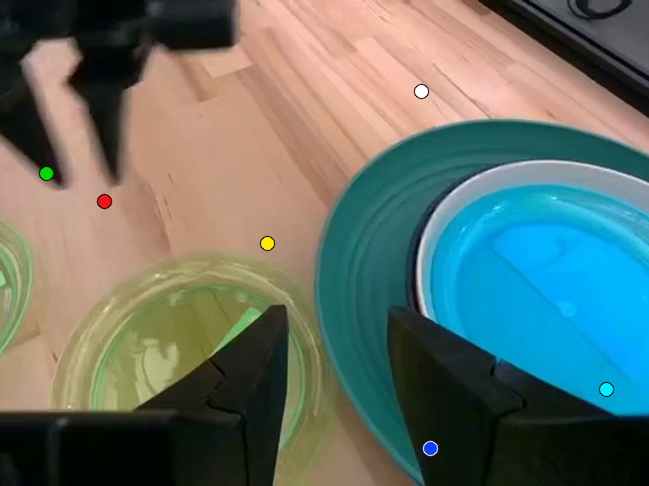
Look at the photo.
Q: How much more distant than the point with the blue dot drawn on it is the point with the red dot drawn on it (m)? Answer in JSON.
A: {"result_m": 0.235}
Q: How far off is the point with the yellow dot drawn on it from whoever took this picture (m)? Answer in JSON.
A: {"result_m": 0.300}
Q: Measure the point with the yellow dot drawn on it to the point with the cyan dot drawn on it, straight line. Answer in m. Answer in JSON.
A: {"result_m": 0.214}
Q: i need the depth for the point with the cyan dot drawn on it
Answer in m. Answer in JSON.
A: {"result_m": 0.239}
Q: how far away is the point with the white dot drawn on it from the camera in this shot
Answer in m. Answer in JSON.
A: {"result_m": 0.394}
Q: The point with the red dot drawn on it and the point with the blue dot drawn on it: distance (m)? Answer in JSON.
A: {"result_m": 0.307}
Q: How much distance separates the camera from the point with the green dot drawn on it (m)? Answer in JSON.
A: {"result_m": 0.221}
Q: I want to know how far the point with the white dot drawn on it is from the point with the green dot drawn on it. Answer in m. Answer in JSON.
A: {"result_m": 0.304}
